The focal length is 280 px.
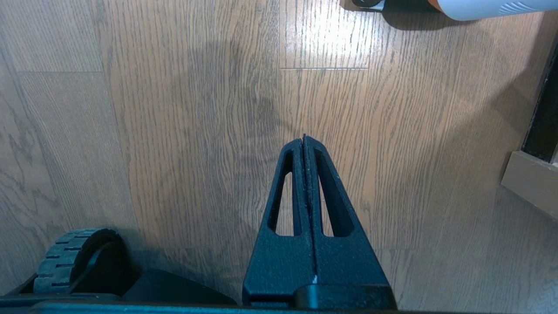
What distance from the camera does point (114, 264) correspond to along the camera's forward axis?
46.6 cm

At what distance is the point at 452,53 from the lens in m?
0.394

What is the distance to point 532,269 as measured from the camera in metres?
0.538

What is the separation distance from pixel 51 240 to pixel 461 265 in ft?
2.522

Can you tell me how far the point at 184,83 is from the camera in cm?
40.5

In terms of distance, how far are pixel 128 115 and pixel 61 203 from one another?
211 mm

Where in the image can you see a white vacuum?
(488, 5)

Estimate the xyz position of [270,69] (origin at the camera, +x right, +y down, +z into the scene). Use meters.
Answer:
(-0.010, -0.123, 0.398)

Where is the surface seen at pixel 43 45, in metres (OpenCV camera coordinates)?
(-0.327, -0.155, 0.387)

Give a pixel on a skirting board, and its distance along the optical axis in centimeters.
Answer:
(529, 180), 40.1 centimeters

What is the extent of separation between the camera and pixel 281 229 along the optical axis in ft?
1.608

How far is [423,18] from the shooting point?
377 millimetres

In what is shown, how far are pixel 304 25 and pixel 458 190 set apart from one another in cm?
37.3

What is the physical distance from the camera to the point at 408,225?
49.3 centimetres

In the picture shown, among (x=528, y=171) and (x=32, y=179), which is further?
(x=32, y=179)

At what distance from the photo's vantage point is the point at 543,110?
408mm

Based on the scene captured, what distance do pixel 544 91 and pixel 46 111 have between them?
2.451 ft

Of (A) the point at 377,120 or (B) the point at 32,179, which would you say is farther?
(B) the point at 32,179

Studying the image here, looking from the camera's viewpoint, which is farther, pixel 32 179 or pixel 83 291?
pixel 32 179
